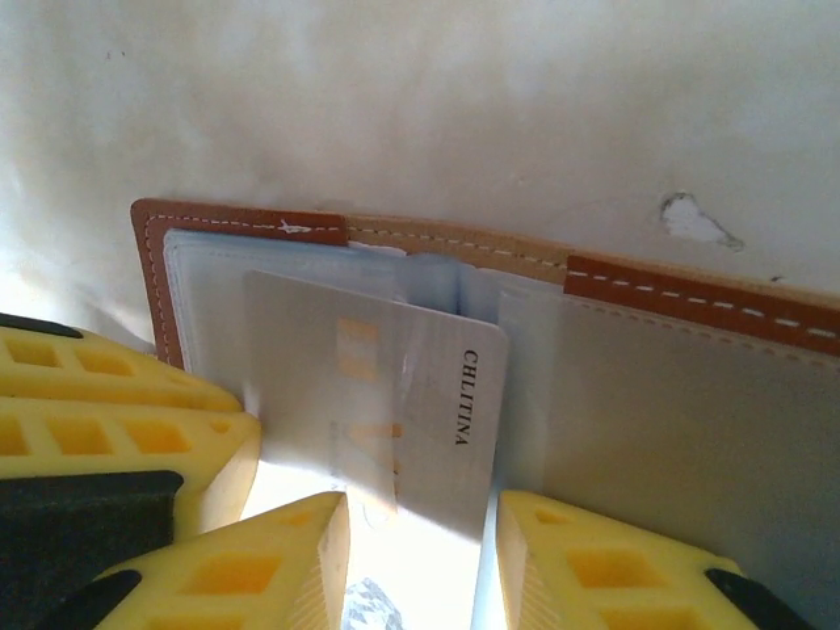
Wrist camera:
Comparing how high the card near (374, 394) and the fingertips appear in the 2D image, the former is higher.
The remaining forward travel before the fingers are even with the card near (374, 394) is 1.0 cm.
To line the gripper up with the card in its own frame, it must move 1.9 cm up.
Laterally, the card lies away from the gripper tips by 0.9 cm left.
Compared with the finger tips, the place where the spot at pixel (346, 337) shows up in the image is higher.
